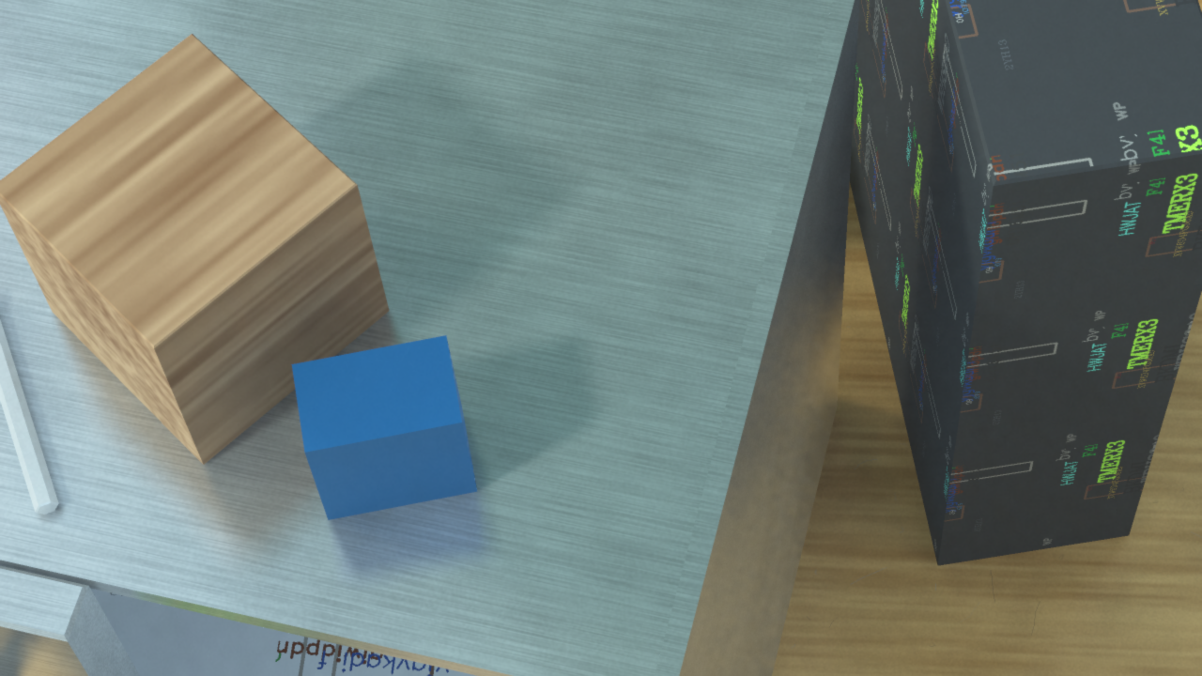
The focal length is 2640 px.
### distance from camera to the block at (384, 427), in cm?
roughly 57.2 centimetres

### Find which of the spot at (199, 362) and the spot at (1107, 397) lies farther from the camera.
the spot at (1107, 397)

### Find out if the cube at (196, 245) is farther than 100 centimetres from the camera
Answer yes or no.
no

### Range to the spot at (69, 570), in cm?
roughly 59.8 centimetres

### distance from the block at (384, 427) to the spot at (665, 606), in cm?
roughly 7.5 centimetres

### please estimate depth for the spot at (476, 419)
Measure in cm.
roughly 61.1 centimetres

